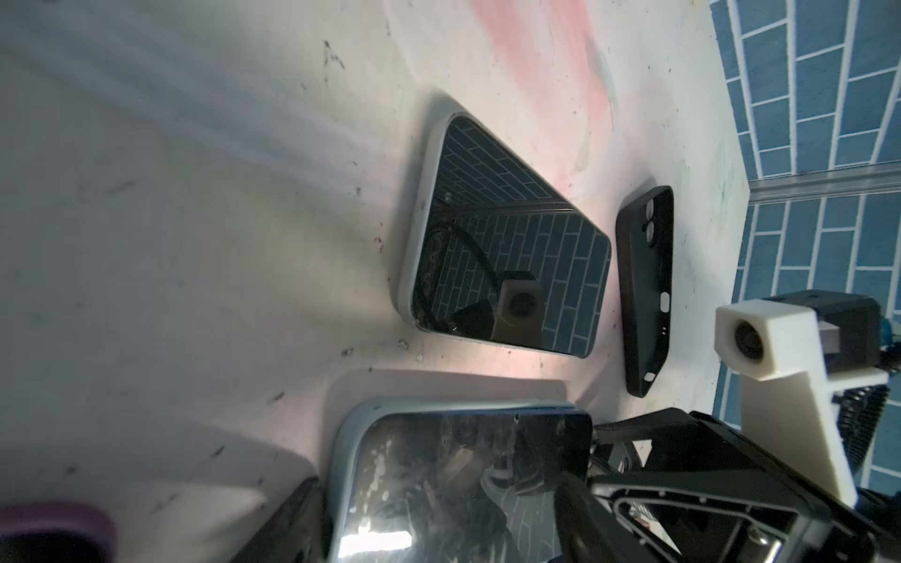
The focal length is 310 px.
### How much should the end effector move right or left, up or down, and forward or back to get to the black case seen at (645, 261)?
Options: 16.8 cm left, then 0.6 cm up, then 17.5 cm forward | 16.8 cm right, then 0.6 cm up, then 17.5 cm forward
16.8 cm right, then 0.6 cm up, then 17.5 cm forward

